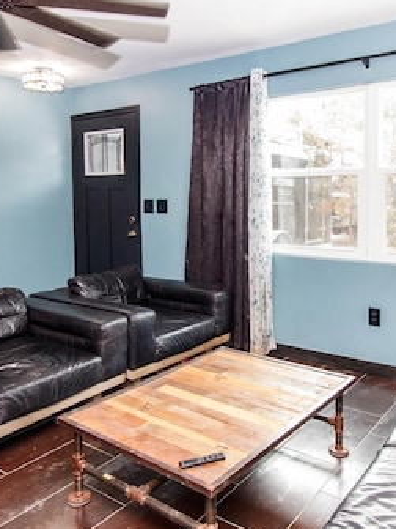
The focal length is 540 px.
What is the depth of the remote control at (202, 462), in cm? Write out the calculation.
Edges: (178, 466), (225, 455)
Actual span across the view ≈ 16.9 cm
Span in pixels = √((225 - 178)² + (466 - 455)²) = 48 px
Distance = focal length × actual span / span in pixels = 540 × 16.9 / 48 = 190.1 cm
